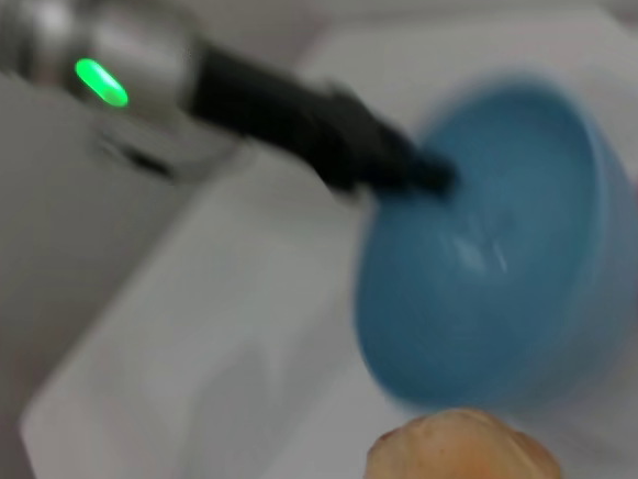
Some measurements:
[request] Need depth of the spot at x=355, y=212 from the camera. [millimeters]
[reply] 580 mm.
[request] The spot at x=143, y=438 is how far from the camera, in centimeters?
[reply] The spot at x=143, y=438 sits about 57.0 cm away.
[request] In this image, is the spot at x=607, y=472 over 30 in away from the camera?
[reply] No.
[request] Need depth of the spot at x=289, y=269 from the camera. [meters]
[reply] Depth: 0.590 m.
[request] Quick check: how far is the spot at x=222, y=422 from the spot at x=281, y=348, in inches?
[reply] About 2.9 in apart.
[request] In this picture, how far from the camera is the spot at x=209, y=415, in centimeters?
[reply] That's 53.8 cm.
